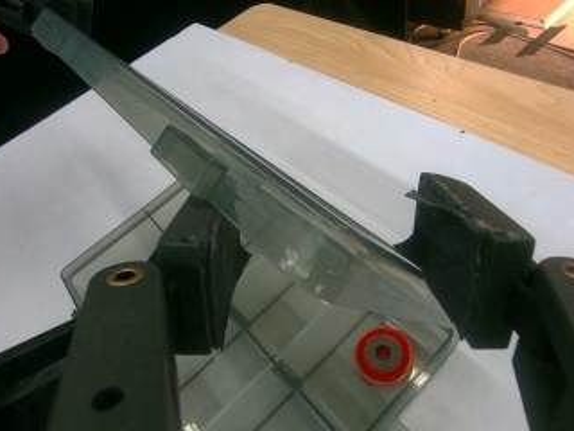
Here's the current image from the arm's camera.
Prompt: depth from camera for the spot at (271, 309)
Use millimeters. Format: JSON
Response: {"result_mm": 238}

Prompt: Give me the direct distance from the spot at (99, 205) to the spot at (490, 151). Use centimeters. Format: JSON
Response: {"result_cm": 31.6}

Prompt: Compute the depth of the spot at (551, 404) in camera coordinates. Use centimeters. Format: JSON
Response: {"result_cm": 6.2}

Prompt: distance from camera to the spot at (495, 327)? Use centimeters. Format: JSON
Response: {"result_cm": 7.7}

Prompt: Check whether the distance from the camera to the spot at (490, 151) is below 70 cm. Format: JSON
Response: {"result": true}

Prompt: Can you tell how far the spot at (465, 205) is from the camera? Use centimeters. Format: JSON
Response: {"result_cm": 8.5}

